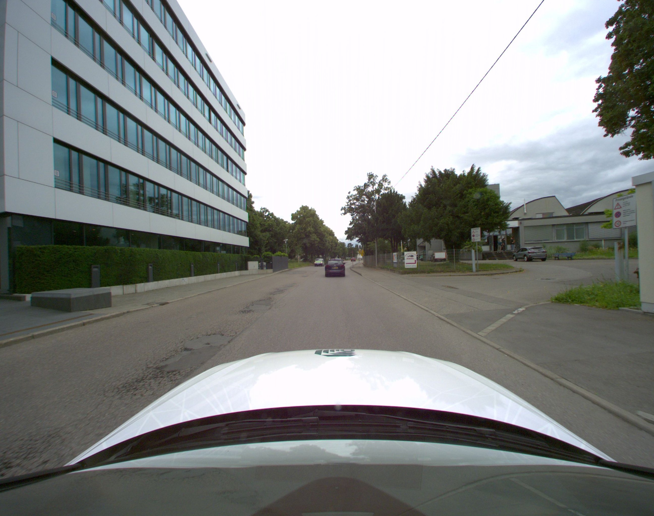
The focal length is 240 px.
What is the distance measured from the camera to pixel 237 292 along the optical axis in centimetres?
1227

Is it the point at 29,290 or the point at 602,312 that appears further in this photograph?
the point at 29,290

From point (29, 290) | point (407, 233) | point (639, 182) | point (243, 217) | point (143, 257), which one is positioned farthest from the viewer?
point (243, 217)

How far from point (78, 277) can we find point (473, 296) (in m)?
15.8

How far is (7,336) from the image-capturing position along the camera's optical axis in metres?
5.02

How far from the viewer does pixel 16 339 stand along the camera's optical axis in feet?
16.1

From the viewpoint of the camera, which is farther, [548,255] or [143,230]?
[548,255]

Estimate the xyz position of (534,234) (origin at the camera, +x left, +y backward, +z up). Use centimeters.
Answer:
(-2770, -3334, 292)

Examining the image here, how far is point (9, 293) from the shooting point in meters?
9.59

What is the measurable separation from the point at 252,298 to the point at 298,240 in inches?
2051

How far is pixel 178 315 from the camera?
23.4 feet

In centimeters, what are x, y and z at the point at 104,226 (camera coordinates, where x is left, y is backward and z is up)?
(1207, -1302, 158)

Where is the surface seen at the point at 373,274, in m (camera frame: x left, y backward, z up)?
(-3.80, -22.43, -1.60)

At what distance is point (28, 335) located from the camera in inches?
203

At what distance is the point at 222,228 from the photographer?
27784 millimetres

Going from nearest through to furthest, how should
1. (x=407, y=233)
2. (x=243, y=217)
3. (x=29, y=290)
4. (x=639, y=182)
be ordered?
(x=639, y=182), (x=29, y=290), (x=407, y=233), (x=243, y=217)

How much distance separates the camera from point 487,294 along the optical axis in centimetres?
897

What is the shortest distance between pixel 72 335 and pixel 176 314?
2.25 m

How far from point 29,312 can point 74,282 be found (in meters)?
3.48

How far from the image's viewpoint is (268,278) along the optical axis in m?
22.3

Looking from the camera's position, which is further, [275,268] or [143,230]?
[275,268]

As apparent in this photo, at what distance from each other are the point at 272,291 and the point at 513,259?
34485 mm

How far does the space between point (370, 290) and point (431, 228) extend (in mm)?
10092
